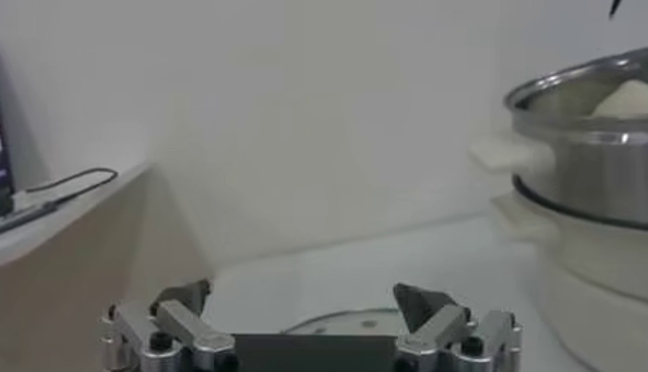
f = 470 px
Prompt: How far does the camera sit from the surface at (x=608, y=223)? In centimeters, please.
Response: That's 33 cm.

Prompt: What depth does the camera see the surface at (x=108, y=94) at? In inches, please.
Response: I'd say 28 in.

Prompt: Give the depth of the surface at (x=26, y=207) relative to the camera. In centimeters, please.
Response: Maybe 51 cm.

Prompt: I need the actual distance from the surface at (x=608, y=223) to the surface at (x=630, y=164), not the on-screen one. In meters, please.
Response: About 0.04 m.

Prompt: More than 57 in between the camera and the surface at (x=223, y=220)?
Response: no

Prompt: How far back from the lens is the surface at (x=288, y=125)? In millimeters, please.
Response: About 706 mm from the camera.

